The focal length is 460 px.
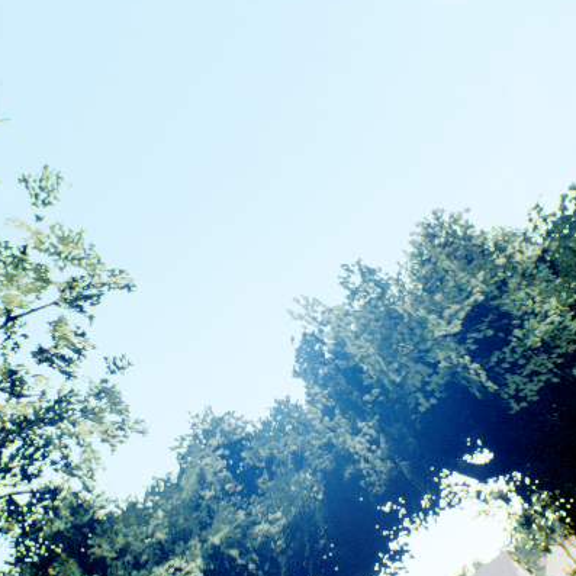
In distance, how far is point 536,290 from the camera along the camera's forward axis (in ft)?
69.8

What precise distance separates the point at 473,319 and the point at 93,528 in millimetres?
28644

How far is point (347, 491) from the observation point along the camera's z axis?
129 ft

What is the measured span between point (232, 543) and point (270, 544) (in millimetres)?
5605

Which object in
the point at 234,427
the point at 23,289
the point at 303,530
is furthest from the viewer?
the point at 234,427

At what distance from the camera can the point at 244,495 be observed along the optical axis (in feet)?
137

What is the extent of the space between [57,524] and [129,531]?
631 centimetres

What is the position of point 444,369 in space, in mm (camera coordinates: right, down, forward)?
(6000, 3244, 17600)

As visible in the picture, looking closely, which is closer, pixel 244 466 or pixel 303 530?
pixel 303 530

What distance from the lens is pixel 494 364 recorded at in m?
19.3

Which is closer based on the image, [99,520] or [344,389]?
[344,389]

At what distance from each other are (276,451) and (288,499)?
8.28 metres

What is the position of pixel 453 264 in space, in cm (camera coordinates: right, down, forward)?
(740, -84, 2127)

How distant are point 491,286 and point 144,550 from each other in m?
28.9

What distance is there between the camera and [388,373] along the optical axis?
18006mm

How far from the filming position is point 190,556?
90.8ft

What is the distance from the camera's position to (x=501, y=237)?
3607cm

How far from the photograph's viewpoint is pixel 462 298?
20.3m

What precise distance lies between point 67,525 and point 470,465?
28926 mm

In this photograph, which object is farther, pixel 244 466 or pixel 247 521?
pixel 244 466

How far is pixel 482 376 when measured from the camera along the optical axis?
17.1 meters

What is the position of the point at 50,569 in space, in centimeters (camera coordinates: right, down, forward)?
(-1646, 1953, 2935)

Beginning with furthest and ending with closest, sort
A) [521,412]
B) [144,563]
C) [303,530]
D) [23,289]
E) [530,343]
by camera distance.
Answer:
[303,530] > [144,563] > [521,412] > [530,343] > [23,289]
